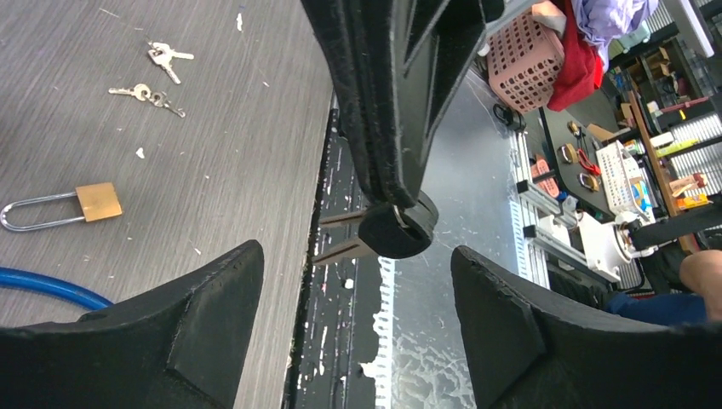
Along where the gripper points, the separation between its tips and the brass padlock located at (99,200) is 0.114 m.
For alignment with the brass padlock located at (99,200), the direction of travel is left.
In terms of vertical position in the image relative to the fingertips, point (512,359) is further down.
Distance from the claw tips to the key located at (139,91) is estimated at 0.328 m.
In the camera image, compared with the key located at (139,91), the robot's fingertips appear lower.
